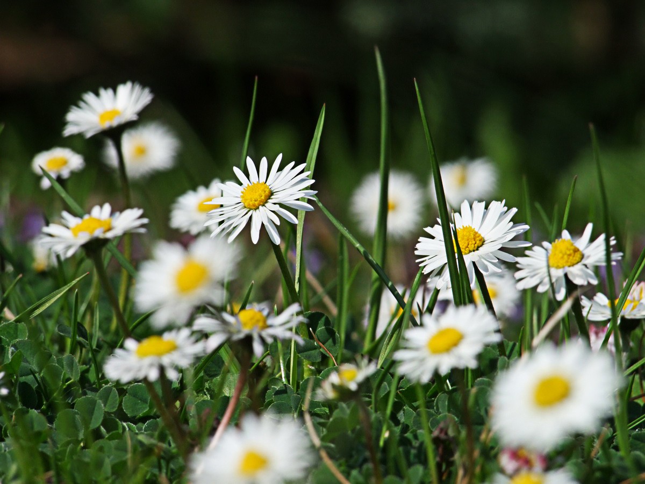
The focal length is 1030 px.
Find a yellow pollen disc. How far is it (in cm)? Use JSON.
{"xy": [155, 347], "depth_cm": 22.2}
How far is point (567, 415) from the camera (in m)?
0.187
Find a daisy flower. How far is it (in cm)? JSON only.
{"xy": [552, 396], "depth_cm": 19.1}
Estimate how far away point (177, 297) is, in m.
0.204
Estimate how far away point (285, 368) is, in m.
0.291
